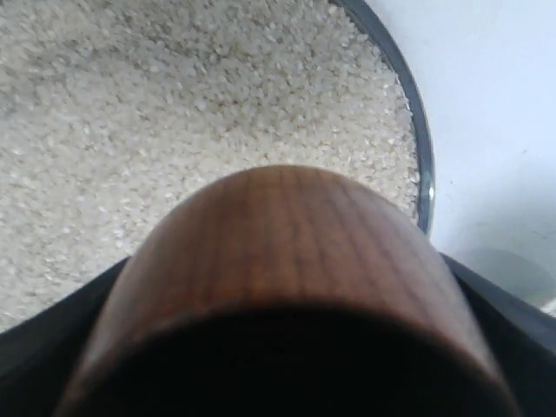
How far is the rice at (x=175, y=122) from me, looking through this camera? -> The depth is 7.6 inches.
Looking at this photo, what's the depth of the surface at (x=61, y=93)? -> Estimated at 7.3 inches.
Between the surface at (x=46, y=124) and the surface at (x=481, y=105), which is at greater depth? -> My answer is the surface at (x=481, y=105).
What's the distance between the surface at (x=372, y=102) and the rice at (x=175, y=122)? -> Looks like 3.6 inches.
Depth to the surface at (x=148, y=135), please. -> About 7.6 inches.
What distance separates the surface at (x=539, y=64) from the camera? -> About 9.7 inches from the camera.
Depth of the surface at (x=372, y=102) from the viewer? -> The surface at (x=372, y=102) sits about 7.9 inches away.
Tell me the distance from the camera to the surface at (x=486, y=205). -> I'd estimate 9.8 inches.
